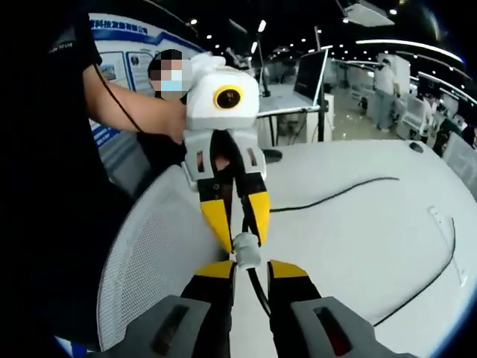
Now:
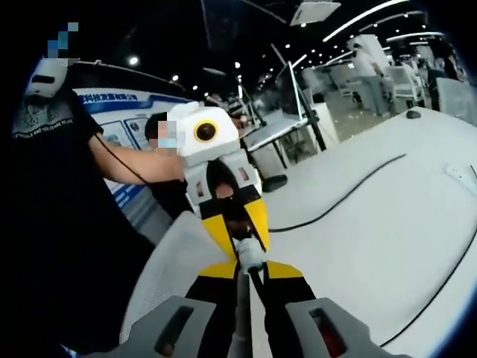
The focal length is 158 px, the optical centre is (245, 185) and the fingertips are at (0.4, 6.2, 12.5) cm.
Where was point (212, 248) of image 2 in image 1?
[197, 215]
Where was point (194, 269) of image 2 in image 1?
[173, 233]
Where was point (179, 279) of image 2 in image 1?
[158, 239]
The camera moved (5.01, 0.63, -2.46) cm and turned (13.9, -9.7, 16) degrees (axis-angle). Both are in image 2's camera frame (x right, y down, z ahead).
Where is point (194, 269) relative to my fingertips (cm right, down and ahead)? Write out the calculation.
In image 1: (173, 233)
Lens distortion: too large to triangulate
Depth ~ 27.8 cm
Right of the camera ~ -10.5 cm
Down from the camera ~ 17.3 cm
Offset = (right, down, depth) - fingertips = (-10.5, 17.3, 27.8) - (0.4, 6.2, 12.5) = (-10.9, 11.1, 15.3) cm
Would closing now pinch that exact spot? no
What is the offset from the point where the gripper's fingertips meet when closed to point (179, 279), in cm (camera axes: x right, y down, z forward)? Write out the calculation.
In image 1: (158, 239)
Lens distortion: too large to triangulate
Depth ~ 24.4 cm
Right of the camera ~ -12.6 cm
Down from the camera ~ 18.0 cm
Offset = (right, down, depth) - fingertips = (-12.6, 18.0, 24.4) - (0.4, 6.2, 12.5) = (-13.0, 11.8, 11.9) cm
Would closing now pinch that exact spot? no
